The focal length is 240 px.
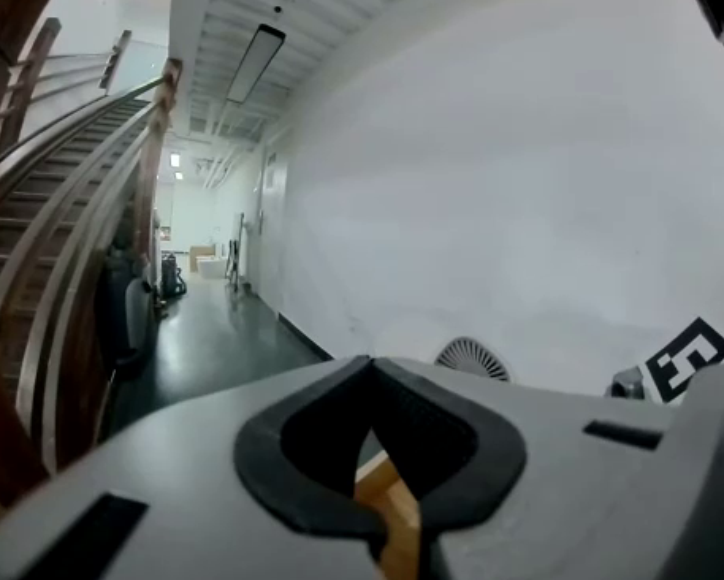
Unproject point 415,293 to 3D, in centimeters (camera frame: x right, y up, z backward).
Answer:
(25.0, -2.2, -110.6)

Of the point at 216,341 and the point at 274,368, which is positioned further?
the point at 216,341

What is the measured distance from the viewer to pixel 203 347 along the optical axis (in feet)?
5.705

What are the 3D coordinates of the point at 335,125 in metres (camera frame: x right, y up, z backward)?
(-0.216, 1.227, -1.529)

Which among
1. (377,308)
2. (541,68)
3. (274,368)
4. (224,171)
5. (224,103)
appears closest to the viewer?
(541,68)

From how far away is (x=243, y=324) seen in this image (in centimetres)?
230.2

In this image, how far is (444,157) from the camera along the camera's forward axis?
2.943 ft

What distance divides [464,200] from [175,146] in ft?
16.546

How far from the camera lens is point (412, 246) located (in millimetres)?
1091

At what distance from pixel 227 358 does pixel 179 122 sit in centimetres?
350.0

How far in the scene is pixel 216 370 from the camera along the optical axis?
1.491 metres

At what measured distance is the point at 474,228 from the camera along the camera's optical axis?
84.5cm

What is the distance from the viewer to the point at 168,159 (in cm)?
345.4

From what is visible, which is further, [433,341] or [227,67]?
[227,67]

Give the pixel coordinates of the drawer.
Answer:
[392, 506]

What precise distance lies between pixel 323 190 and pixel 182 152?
160.94 inches

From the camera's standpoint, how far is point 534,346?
2.331ft

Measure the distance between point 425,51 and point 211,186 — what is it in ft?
16.398
